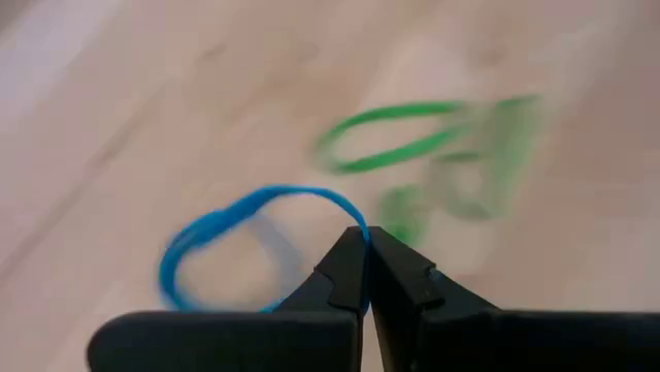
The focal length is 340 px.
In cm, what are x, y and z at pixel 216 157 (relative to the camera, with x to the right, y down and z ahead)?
(-6.0, -1.6, 17.1)

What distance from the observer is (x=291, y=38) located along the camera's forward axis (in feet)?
0.60

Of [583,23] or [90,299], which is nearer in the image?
[90,299]

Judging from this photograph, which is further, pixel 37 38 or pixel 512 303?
pixel 37 38

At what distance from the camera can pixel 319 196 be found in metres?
0.17

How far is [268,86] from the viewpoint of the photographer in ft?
0.58

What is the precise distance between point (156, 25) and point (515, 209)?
21.6 centimetres

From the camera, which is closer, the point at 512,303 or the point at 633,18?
the point at 512,303

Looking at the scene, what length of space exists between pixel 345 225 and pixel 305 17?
11.8 centimetres

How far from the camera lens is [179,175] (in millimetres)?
169

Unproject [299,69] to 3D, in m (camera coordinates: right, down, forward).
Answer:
(-0.018, -0.064, 0.180)

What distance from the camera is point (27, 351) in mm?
153

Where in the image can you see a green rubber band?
(397,140)

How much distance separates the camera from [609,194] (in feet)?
0.55

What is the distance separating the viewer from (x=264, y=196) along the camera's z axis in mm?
167

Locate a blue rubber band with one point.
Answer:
(218, 222)

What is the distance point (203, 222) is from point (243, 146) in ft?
0.14

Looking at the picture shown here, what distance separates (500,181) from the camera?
169 mm

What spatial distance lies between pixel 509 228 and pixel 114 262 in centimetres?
19.4
